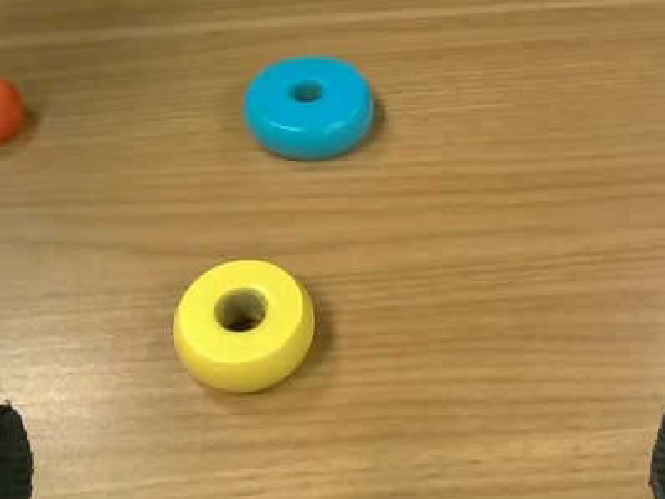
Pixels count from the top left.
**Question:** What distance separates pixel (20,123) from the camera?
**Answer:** Roughly 12.7 inches.

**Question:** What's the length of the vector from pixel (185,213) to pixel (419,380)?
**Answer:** About 5.0 inches apart.

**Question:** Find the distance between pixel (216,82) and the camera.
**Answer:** Looks like 13.7 inches.

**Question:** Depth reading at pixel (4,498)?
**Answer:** That's 3.6 inches.

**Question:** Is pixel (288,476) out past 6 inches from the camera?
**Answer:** Yes.

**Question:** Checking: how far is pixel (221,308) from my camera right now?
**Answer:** The camera is 9.0 inches from pixel (221,308).

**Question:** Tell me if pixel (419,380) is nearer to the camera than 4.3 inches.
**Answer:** No.

